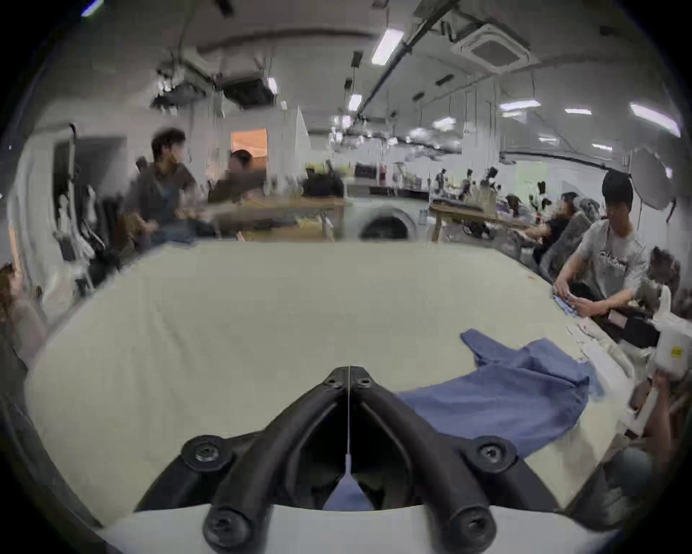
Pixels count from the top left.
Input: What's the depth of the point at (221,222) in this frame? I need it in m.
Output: 1.202 meters
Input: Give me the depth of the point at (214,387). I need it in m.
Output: 0.248 meters
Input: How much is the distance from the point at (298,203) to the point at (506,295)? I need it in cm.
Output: 103.5 centimeters
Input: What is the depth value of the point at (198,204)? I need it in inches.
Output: 35.4 inches
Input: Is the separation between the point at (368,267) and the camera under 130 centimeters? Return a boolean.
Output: true
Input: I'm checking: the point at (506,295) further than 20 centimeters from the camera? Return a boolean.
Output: true
